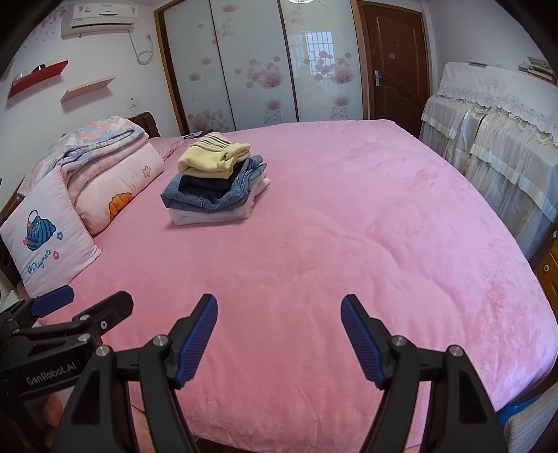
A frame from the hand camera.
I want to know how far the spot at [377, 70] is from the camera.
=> About 199.5 cm
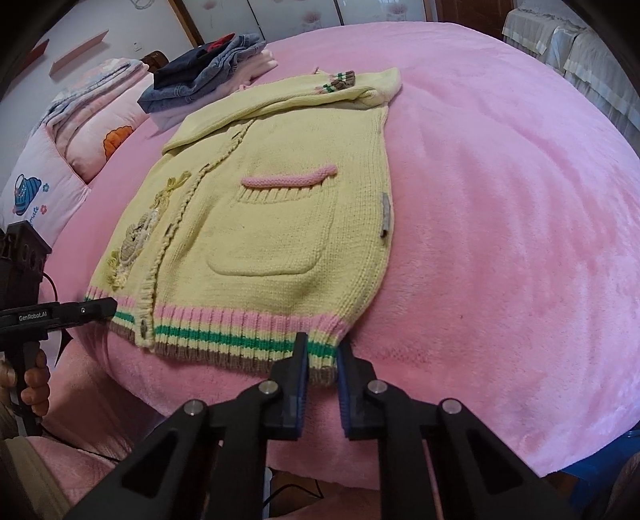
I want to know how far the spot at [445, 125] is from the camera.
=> About 16.0 cm
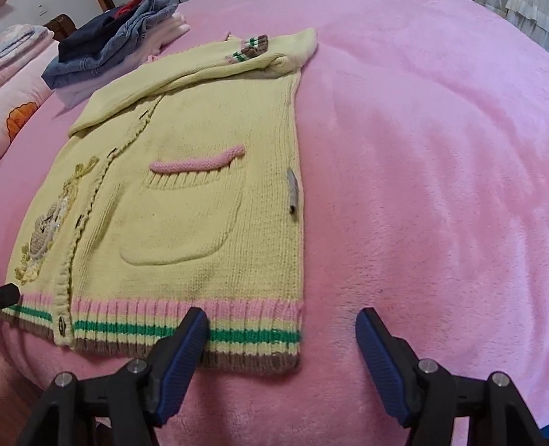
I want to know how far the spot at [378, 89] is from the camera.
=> About 19.1 cm
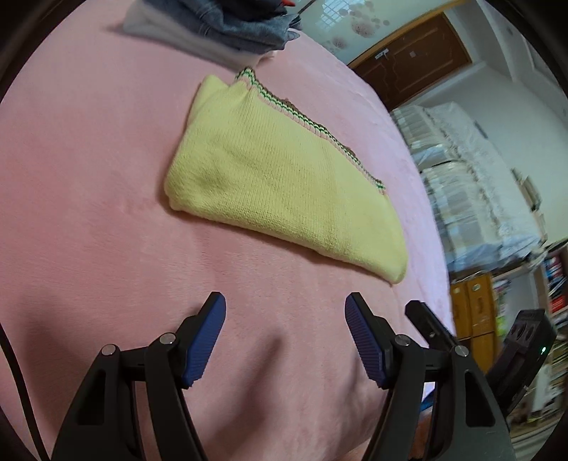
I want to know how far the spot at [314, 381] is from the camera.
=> About 15.0 cm
